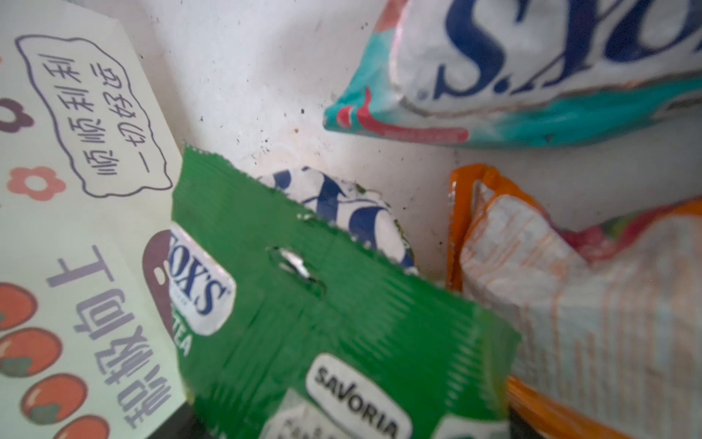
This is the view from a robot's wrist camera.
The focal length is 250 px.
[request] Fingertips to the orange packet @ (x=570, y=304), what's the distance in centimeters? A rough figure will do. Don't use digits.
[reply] seven centimetres
